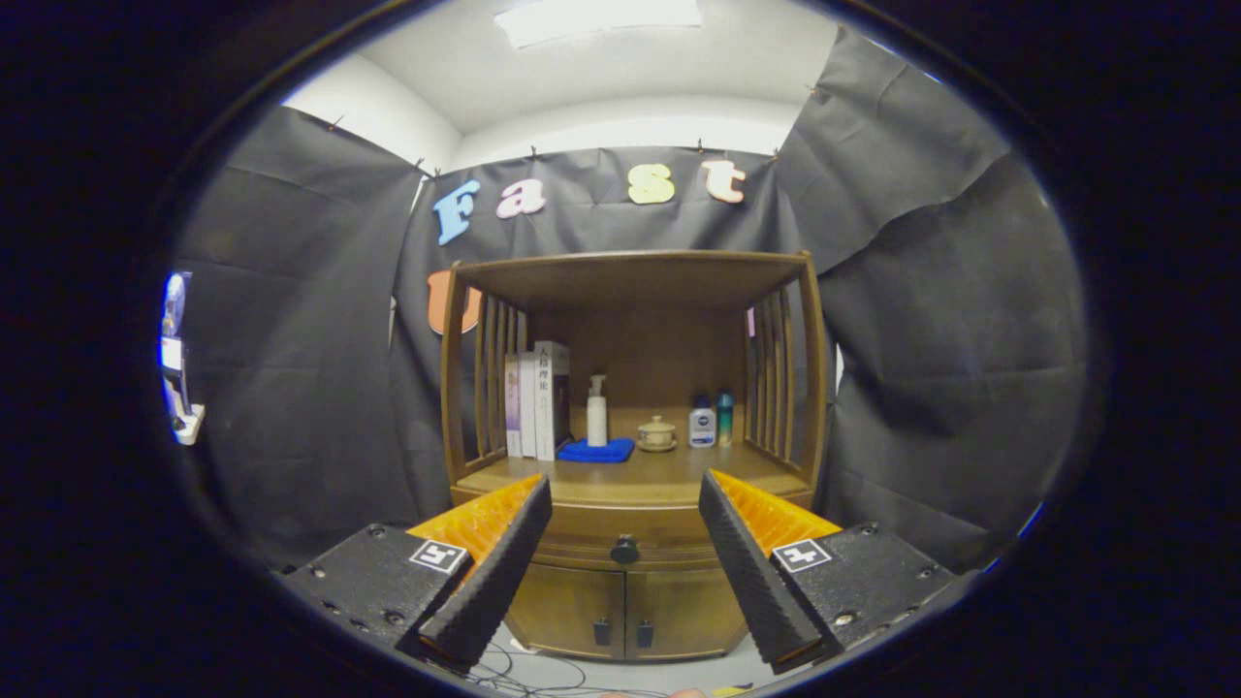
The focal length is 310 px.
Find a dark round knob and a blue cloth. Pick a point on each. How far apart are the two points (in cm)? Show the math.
Dark round knob: pixel (626, 549), depth: about 32.0 cm
Blue cloth: pixel (584, 454), depth: about 58.4 cm
Difference in the image plane: about 10.3 cm
Depth difference = 58.4 - 32.0 = 26.4 cm
Straight-line distance = sqrt(difference in the image plane^2 + depth difference^2) = sqrt(10.3^2 + 26.4^2) = 28.3 cm
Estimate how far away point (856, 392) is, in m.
0.85
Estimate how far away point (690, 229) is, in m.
1.16
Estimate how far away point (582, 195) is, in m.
1.19
